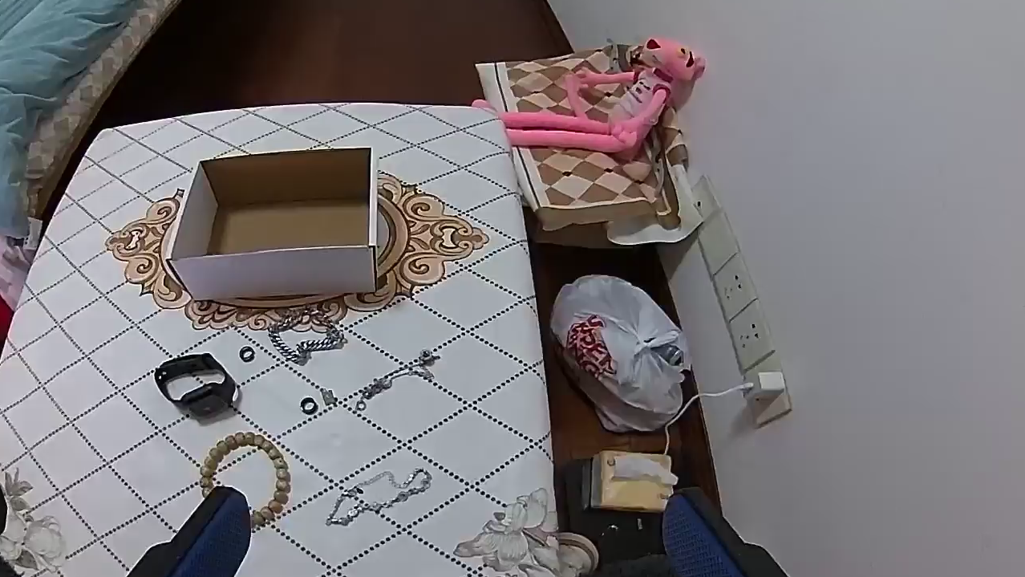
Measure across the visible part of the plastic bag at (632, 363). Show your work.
True span: about 30.5 cm
Edges: (579, 279), (669, 421)
Span in the image = sqrt((669 - 579)^2 + (421 - 279)^2) = 168 px
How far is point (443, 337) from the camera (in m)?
0.429
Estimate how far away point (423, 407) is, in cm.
40.1
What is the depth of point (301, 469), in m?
0.368
